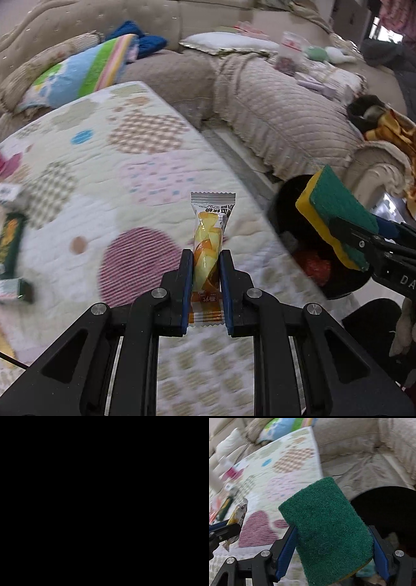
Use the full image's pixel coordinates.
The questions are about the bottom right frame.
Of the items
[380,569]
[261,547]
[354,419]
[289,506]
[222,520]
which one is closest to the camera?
[380,569]

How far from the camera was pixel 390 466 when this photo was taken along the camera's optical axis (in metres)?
0.806

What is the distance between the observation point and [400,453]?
0.685 metres

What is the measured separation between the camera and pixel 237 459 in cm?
128.3

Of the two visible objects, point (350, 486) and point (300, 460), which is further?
point (350, 486)

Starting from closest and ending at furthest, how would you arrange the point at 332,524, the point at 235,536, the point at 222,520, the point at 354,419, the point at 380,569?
the point at 380,569
the point at 332,524
the point at 235,536
the point at 222,520
the point at 354,419

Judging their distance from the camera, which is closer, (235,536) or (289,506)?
(289,506)

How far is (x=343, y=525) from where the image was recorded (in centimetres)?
10.5

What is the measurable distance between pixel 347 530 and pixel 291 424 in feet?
3.321

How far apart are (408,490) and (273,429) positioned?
3.368 feet

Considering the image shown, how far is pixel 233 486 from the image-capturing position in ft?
1.185

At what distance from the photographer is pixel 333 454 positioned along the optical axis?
1036 mm

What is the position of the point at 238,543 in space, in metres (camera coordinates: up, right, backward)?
(-0.091, -0.166, -0.240)

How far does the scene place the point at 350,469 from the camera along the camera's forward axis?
941 mm

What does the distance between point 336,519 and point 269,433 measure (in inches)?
41.24

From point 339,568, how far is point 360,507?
0.497ft

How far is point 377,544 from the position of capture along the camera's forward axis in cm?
8.2

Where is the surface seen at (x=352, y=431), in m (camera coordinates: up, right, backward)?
(0.560, 0.308, -0.877)

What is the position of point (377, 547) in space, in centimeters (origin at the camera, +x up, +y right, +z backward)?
(-3.4, 4.6, -8.1)

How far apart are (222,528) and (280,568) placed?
4.73 inches

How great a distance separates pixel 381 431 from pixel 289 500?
1.055 metres

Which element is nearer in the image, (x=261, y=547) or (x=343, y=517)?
(x=343, y=517)

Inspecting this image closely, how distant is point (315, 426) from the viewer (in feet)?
2.855
